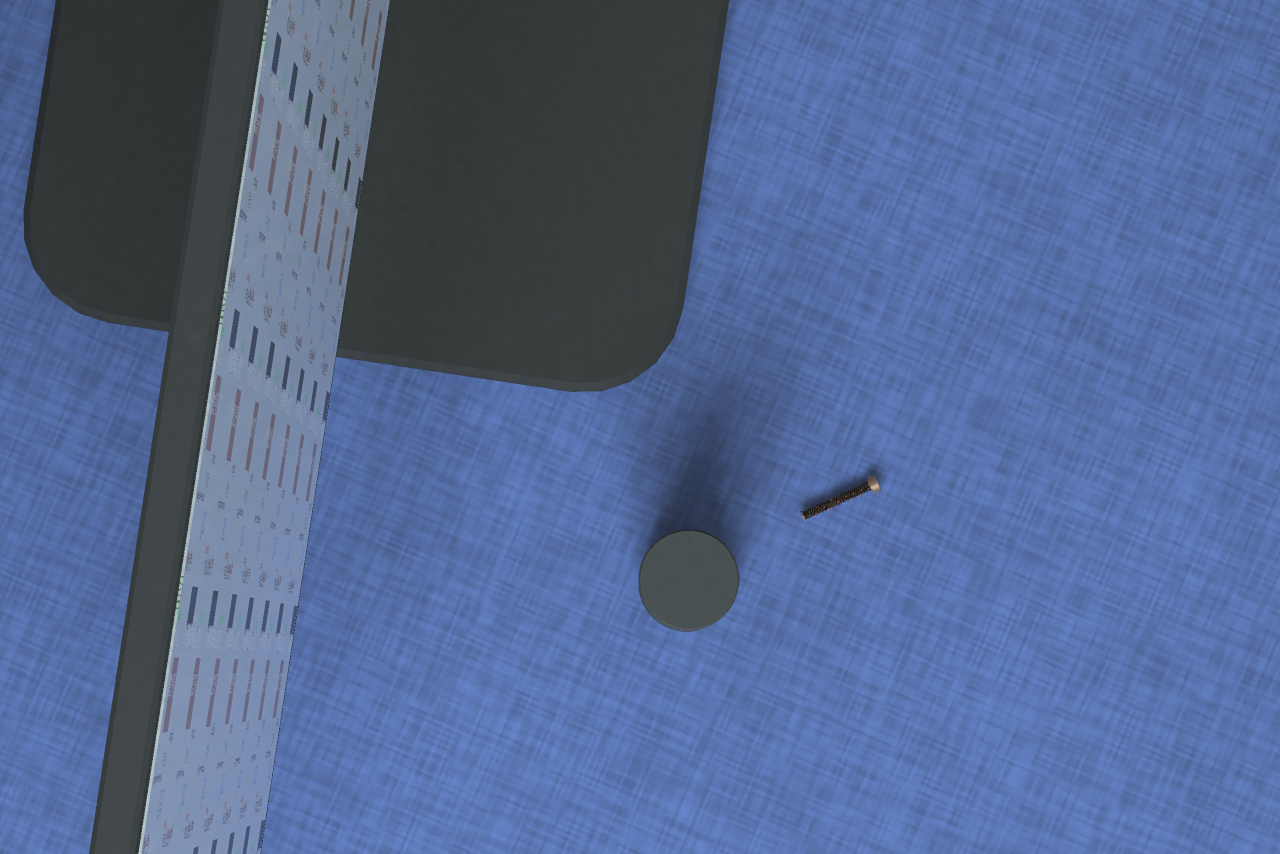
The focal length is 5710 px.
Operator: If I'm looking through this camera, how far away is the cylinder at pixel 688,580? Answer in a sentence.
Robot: It's roughly 1.40 metres from the lens.
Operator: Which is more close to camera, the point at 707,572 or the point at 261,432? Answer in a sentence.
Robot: That would be the point at 261,432.
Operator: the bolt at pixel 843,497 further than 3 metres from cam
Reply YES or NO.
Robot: NO
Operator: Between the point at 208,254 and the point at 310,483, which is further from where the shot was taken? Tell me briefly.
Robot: The point at 310,483, I'd say.
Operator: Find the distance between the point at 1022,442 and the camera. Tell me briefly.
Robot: About 1.46 metres.
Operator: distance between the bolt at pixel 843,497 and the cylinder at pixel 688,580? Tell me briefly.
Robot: Roughly 0.07 metres in a straight line.
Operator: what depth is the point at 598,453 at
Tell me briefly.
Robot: Maybe 1.46 metres.
